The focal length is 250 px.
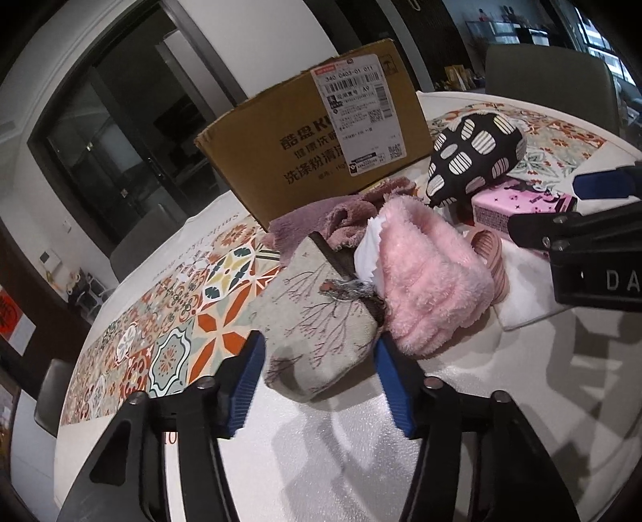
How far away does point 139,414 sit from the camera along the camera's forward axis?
5.3 cm

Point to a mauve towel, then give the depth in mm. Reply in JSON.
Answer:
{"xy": [340, 213], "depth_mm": 184}

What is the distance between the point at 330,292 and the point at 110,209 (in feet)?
6.70

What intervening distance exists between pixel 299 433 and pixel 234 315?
5.38 inches

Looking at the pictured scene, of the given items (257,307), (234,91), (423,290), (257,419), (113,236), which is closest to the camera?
(423,290)

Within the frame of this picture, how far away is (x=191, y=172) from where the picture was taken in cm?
285.5

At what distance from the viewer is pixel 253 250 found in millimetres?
295

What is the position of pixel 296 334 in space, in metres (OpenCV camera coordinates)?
(-0.012, 0.034, 0.134)

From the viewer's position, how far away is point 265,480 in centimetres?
10.4

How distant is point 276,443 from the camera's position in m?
0.12

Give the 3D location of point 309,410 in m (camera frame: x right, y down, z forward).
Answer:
(-0.005, 0.080, 0.128)

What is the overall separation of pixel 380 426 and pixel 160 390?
227mm

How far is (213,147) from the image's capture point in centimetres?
20.0

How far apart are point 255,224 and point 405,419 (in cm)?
33.3

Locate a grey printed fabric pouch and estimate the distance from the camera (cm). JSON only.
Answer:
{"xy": [317, 321], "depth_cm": 12.8}

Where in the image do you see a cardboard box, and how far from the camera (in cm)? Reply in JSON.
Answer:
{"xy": [321, 140], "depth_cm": 22.1}

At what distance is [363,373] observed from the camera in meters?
0.13

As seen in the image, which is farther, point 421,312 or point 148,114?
point 148,114

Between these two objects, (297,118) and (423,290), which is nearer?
(423,290)

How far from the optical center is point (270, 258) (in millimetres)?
262

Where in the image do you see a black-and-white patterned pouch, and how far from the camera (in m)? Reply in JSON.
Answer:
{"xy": [473, 156], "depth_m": 0.124}
